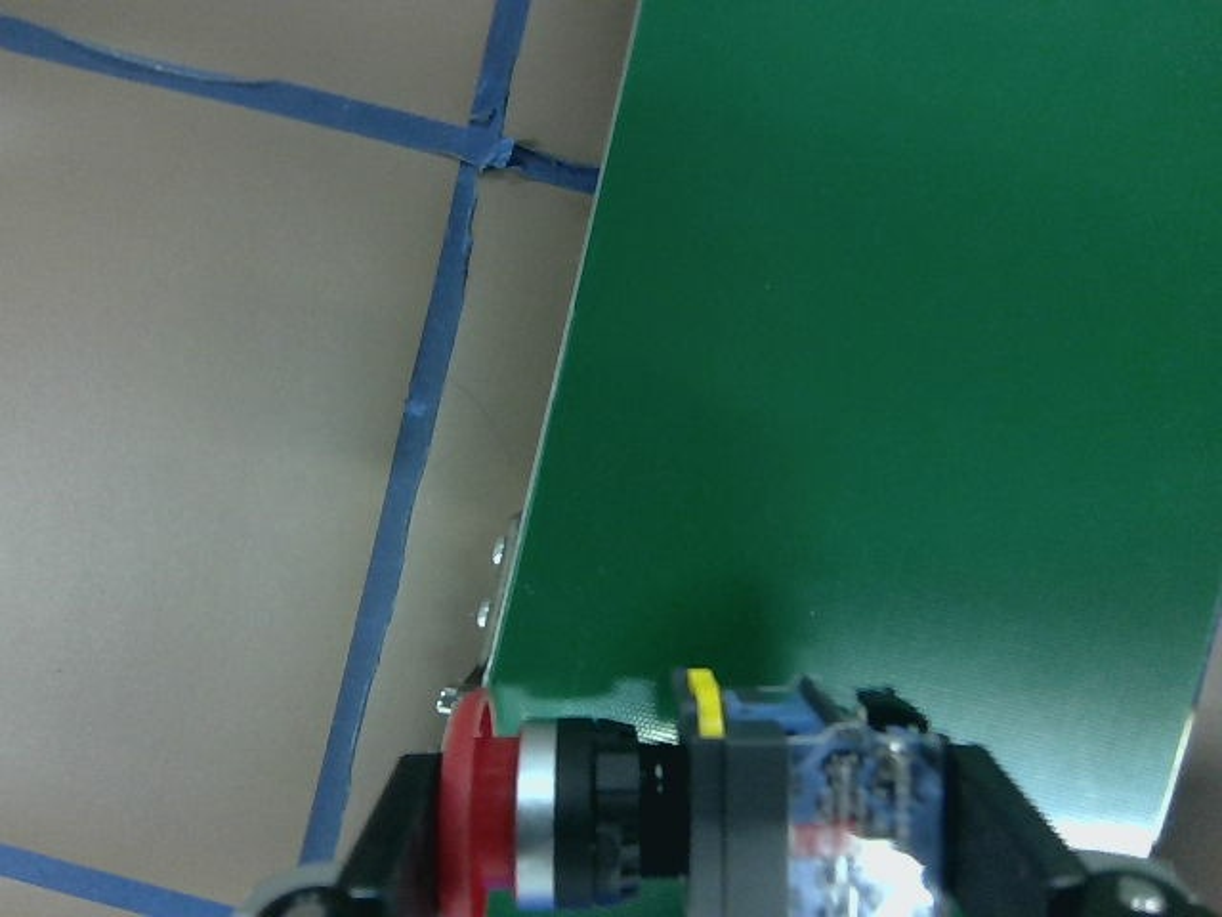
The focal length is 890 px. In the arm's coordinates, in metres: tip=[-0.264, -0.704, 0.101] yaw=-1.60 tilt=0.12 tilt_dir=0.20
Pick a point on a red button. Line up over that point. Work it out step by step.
Red button: at (631, 791)
Where the gripper would land: (685, 779)
Error right in the picture ~ -0.009 m
Error up in the picture ~ 0.007 m
Picture right, in the arm's axes = (cos(yaw), sin(yaw)) = (cos(-1.60), sin(-1.60)) = (-0.029, -1.000)
Picture up, in the arm's axes = (-sin(yaw), cos(yaw)) = (1.000, -0.029)
Move = error right * picture right + error up * picture up = -0.009 * (-0.029, -1.000) + 0.007 * (1.000, -0.029) = (0.007, 0.009) m
New position = tip + move = (-0.264, -0.704) + (0.007, 0.009) = (-0.257, -0.695) m
Distance to move = sqrt(0.007**2 + 0.009**2) = 0.011 m
Lined up before the move (within 0.02 m)? 0.011 < 0.02, so yes
